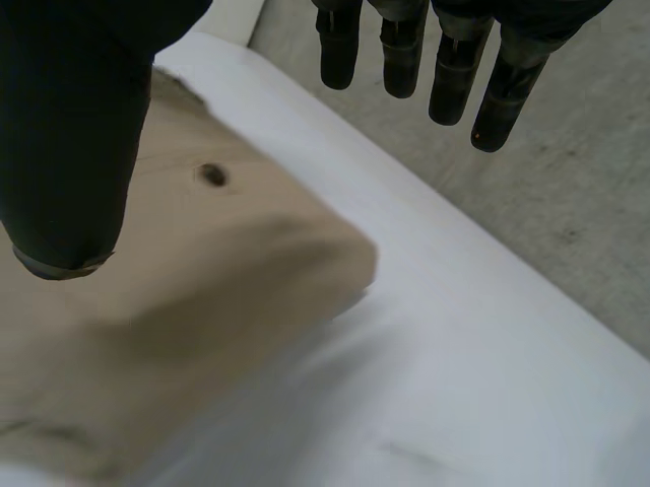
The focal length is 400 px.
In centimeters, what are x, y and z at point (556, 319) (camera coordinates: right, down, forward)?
(29.1, 9.8, 49.4)

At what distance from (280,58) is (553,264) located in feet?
2.261

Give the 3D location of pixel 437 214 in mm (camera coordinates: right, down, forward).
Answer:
(171, -38, 592)

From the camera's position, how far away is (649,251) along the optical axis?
54.2 centimetres

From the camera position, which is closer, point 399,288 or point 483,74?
point 399,288

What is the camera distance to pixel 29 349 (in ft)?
0.523

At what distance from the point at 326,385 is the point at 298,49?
803 millimetres

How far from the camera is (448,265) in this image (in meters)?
0.453

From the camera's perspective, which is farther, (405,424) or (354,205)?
(354,205)

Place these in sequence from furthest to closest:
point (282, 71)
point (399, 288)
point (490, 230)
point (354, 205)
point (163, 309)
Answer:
1. point (282, 71)
2. point (490, 230)
3. point (354, 205)
4. point (399, 288)
5. point (163, 309)

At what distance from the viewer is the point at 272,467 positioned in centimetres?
17.6

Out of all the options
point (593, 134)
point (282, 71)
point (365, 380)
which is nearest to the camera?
point (365, 380)

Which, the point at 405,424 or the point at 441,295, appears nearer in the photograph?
the point at 405,424

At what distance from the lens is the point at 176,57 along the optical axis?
574mm

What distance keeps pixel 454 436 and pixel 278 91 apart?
63.0 centimetres

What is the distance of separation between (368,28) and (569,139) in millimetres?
411

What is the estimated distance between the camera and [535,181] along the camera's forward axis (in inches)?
24.22

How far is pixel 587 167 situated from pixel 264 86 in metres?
0.526

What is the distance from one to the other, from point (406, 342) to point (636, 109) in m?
0.498

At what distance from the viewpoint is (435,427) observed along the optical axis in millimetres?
242

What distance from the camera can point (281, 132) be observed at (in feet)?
1.768

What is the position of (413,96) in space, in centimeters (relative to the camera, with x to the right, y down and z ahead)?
(16.5, -25.7, 71.6)

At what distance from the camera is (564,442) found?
294 millimetres
